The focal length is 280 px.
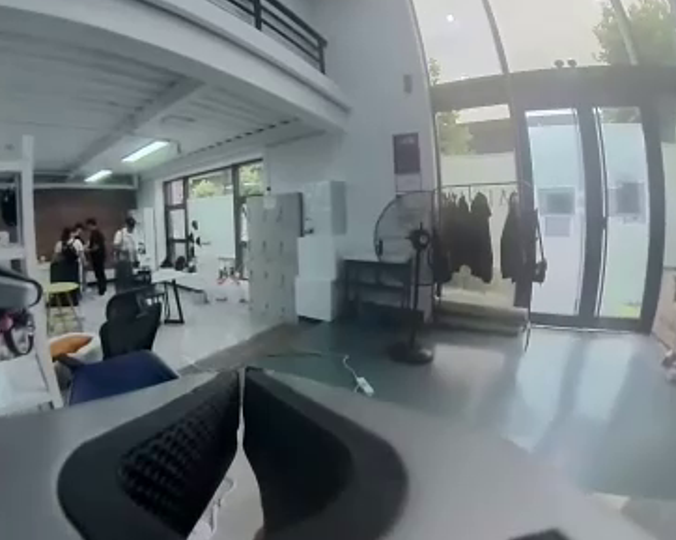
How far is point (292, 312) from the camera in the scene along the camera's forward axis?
150.58 inches

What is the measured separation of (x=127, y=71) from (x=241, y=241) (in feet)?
11.406

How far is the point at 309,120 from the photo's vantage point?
9.902 ft

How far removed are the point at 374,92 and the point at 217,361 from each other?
3673 millimetres

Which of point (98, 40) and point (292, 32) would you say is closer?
point (98, 40)

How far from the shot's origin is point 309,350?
9.237 feet

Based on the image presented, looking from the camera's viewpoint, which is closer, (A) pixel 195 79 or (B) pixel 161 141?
(A) pixel 195 79

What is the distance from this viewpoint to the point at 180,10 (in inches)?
45.63

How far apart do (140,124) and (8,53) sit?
5.418ft

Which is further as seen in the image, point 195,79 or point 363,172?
point 363,172

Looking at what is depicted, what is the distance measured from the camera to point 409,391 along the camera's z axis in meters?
2.183

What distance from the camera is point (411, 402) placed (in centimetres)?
204.3

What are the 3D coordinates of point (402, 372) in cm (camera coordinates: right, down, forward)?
(56.4, 85.9, 244.3)

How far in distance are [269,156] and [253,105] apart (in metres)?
1.113

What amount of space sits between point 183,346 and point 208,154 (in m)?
3.377

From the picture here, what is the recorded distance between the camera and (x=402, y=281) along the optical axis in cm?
341.6

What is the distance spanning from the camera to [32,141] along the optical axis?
0.721 meters

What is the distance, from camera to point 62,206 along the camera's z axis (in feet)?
11.976

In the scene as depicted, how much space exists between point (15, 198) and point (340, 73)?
3.886 m

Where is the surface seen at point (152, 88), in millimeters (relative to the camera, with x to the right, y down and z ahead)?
(-1751, -1828, 2018)

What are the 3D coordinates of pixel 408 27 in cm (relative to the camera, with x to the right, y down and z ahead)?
(109.8, -292.7, 289.6)

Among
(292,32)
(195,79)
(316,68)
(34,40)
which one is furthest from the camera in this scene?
(316,68)

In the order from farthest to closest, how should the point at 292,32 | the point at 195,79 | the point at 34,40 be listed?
the point at 292,32 > the point at 195,79 > the point at 34,40
